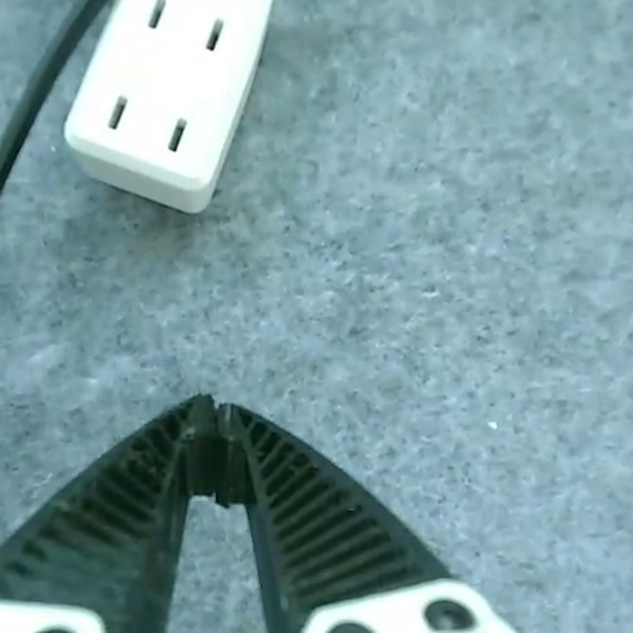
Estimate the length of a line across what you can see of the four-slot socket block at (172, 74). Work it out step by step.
True span ≈ 3.1 cm
Edges: (96, 46), (246, 101)
Span in pixels = √((246 - 96)² + (101 - 46)²) = 160 px
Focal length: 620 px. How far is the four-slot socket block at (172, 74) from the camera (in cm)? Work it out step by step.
Distance from the camera = focal length · true span / span in pixels = 620 · 3.1 / 160 = 12.0 cm
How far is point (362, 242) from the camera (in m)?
0.143
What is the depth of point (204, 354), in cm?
14.2
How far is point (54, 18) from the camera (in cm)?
14.6
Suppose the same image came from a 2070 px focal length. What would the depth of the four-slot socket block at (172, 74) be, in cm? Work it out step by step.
Distance from the camera = focal length · true span / span in pixels = 2070 · 3.1 / 160 = 40.1 cm
